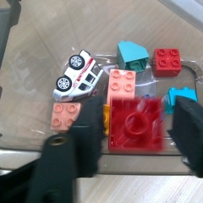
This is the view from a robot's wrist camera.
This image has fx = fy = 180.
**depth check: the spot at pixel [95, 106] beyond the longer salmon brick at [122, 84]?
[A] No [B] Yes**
A

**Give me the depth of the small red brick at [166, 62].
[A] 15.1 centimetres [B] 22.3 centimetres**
B

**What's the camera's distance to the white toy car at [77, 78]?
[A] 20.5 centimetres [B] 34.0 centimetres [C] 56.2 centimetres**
A

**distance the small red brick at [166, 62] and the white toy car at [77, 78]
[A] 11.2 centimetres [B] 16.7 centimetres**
A

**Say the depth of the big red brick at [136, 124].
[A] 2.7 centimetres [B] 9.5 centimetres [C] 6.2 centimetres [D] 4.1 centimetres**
B

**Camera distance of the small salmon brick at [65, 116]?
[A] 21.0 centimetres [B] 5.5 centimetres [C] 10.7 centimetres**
A

